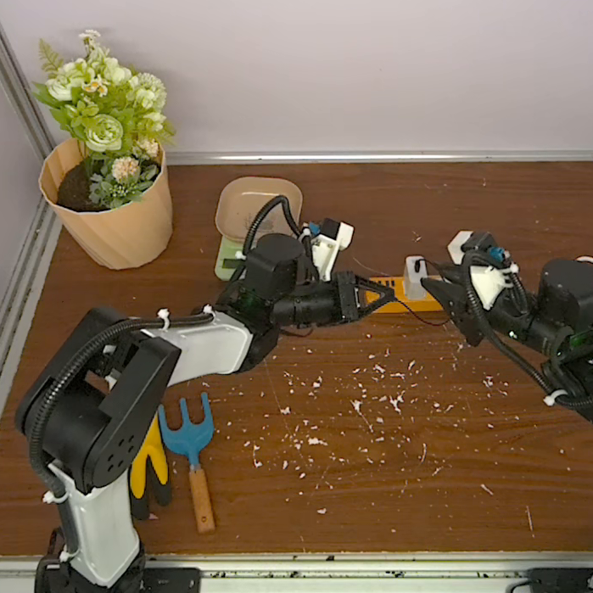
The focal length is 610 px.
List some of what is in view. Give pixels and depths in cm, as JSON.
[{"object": "blue garden fork", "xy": [187, 435], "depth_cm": 87.0}, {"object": "beige flower pot", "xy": [117, 204], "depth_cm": 92.1}, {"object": "yellow black garden glove", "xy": [153, 455], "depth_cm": 84.7}, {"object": "green white artificial flowers", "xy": [115, 117], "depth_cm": 92.0}]
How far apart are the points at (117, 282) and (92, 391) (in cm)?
56.3
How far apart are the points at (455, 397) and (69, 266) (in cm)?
68.0
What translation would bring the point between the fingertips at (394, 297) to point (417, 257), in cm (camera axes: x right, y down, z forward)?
5.0, -4.9, 9.6
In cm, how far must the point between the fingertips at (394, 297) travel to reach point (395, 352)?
14.2
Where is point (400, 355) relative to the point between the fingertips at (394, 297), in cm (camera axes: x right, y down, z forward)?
2.4, 10.5, 9.8
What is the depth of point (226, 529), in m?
0.805
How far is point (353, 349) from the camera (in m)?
0.972
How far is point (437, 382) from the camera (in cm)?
93.6
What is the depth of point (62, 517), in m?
0.554
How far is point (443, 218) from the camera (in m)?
1.145
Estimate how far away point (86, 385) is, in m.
0.527
